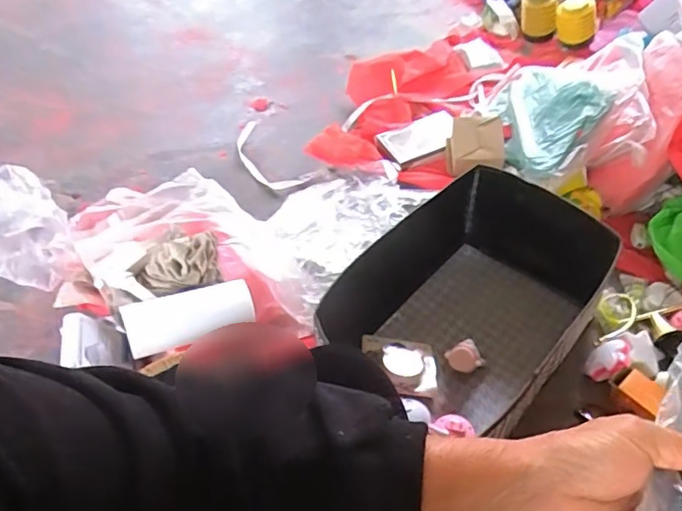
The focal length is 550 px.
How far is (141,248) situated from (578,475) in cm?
79.9

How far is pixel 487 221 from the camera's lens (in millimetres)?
997

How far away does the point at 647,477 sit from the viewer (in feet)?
0.802

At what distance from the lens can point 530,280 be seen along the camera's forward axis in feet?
3.255

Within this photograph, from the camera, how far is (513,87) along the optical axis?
4.236 ft

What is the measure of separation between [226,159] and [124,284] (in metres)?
0.460

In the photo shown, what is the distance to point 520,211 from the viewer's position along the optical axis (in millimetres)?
964

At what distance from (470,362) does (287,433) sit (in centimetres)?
57.3

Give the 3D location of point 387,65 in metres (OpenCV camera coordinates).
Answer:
(0.124, -0.471, 1.395)

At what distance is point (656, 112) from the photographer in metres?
1.012

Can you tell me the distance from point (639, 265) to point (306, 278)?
23.70 inches

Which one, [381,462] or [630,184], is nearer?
[381,462]

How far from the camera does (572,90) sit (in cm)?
112.4

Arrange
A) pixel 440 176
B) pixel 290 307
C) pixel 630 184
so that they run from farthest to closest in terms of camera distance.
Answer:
pixel 440 176 → pixel 630 184 → pixel 290 307

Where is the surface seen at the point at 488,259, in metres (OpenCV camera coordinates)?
(0.275, 0.009, 0.984)

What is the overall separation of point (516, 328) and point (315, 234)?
40.0cm

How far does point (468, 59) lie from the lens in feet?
5.049

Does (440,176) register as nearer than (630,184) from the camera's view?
No

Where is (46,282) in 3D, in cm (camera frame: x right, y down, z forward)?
(-53.2, 5.4, 106.9)

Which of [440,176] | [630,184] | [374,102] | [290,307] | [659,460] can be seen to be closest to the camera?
[659,460]

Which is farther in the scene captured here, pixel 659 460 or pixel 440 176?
pixel 440 176

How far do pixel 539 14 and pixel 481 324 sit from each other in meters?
1.134

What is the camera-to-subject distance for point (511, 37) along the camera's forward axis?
1640mm
